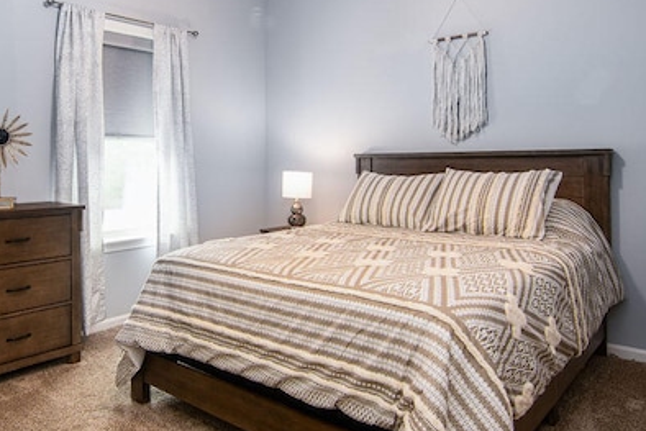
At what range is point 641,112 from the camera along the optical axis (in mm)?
3112

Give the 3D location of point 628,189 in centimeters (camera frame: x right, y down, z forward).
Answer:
(164, -15, 319)

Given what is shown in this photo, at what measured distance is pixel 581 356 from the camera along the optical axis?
258 centimetres

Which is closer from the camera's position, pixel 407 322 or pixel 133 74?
pixel 407 322

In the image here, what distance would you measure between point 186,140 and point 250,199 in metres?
0.92

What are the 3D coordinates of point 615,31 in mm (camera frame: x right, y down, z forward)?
(1568, -1002, 3148)

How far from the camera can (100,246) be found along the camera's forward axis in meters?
3.33

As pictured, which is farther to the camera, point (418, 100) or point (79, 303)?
point (418, 100)

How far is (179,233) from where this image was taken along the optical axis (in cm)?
384

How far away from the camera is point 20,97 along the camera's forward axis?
9.67 feet

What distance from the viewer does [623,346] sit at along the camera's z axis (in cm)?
328

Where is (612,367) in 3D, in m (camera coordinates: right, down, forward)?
(1.50, 0.79, 3.11)

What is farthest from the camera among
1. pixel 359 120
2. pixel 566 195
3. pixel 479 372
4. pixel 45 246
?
pixel 359 120

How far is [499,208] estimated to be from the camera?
3009 millimetres

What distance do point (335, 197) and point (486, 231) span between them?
5.04 feet

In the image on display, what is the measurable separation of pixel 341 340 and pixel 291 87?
313cm

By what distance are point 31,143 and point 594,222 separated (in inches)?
126

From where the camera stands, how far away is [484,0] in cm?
355

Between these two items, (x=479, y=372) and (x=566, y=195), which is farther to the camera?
(x=566, y=195)

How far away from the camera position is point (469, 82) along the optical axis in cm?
361

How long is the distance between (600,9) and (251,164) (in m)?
2.64

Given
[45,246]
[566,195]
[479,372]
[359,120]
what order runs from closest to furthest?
[479,372]
[45,246]
[566,195]
[359,120]

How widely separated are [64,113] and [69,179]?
39 centimetres
